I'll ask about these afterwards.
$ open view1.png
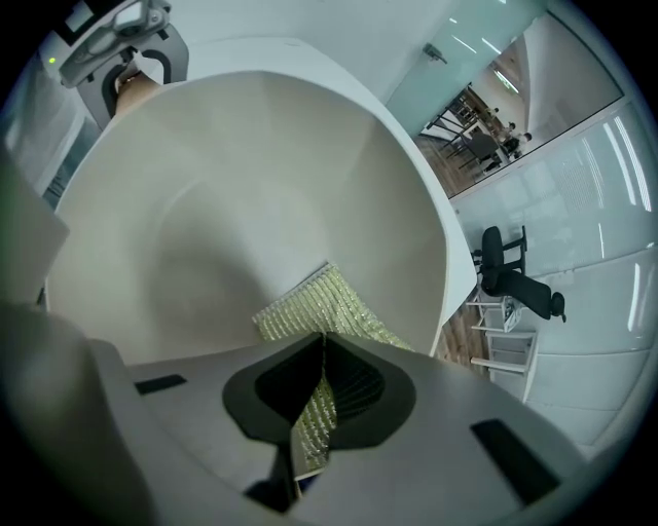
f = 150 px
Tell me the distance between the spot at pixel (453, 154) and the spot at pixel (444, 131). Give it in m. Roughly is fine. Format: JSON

{"result_m": 0.5}

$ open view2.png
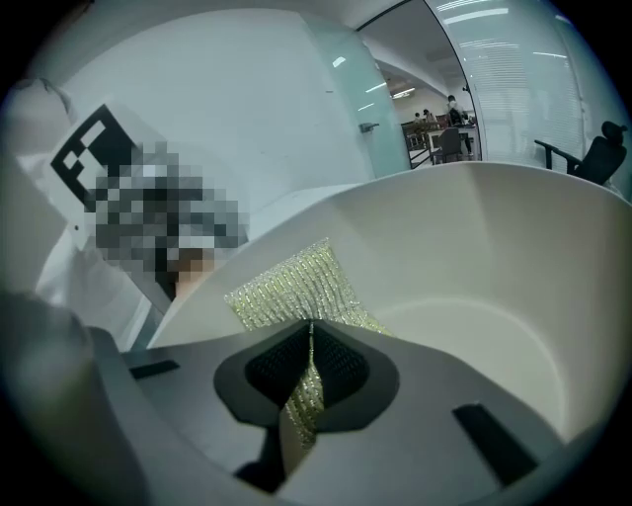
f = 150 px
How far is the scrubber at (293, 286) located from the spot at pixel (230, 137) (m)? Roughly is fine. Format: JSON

{"result_m": 1.0}

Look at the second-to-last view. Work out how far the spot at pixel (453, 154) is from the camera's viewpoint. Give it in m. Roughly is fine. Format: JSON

{"result_m": 2.1}

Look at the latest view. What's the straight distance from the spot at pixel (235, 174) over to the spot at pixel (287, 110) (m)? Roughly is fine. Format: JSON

{"result_m": 0.6}

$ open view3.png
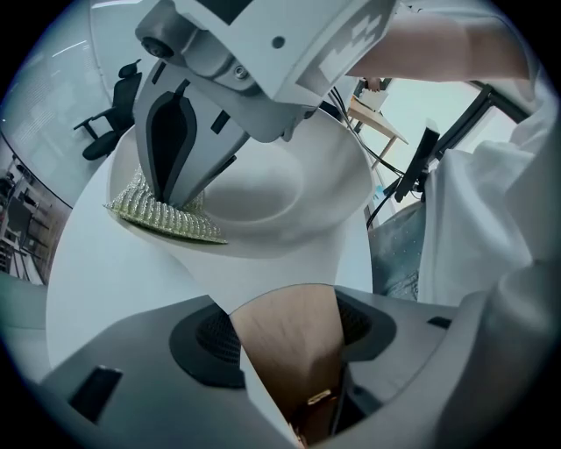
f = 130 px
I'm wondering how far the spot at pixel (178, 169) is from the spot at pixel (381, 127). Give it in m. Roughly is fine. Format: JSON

{"result_m": 1.3}

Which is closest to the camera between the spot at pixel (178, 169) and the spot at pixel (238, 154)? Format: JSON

{"result": "spot at pixel (178, 169)"}

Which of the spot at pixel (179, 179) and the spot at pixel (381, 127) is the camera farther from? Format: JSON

{"result": "spot at pixel (381, 127)"}

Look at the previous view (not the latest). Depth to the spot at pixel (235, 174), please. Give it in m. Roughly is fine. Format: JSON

{"result_m": 0.8}

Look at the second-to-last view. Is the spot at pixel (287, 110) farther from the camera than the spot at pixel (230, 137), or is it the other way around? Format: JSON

{"result": "spot at pixel (287, 110)"}

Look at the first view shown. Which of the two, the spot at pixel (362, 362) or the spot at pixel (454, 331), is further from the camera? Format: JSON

{"result": "spot at pixel (454, 331)"}

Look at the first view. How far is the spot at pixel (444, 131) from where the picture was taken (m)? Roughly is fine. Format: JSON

{"result_m": 2.0}

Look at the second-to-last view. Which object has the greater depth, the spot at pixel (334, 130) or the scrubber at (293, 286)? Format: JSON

{"result": "spot at pixel (334, 130)"}

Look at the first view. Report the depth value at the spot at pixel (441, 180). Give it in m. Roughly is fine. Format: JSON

{"result_m": 1.7}

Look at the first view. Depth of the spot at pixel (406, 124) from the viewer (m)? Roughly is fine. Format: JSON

{"result_m": 1.2}

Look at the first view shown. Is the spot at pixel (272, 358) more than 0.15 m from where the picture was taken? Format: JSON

{"result": false}

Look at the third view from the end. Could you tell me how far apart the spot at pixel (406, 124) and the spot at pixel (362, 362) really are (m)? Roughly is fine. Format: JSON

{"result_m": 2.0}

